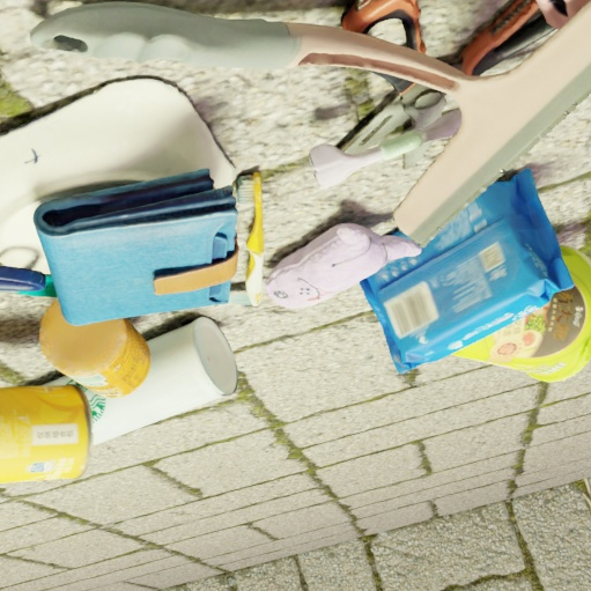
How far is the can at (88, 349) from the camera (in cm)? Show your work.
Opposite edges: (38, 338), (150, 368)
Real span ≈ 8.2 cm
Span in the image = sqrt((150 - 38)^2 + (368 - 338)^2) = 116 px
Focal length ≈ 1060 px
Depth = focal length * real span / span in the image = 1060 * 8.2 / 116 = 74.9 cm
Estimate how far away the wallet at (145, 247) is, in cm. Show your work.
Opposite edges: (42, 249), (237, 213)
Real span ≈ 11.1 cm
Span in the image = sqrt((237 - 42)^2 + (249 - 213)^2) = 198 px
Depth = focal length * real span / span in the image = 1060 * 11.1 / 198 = 59.4 cm
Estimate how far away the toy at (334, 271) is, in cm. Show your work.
Opposite edges: (273, 301), (406, 236)
Real span ≈ 10.5 cm
Span in the image = sqrt((406 - 273)^2 + (301 - 236)^2) = 148 px
Depth = focal length * real span / span in the image = 1060 * 10.5 / 148 = 75.2 cm
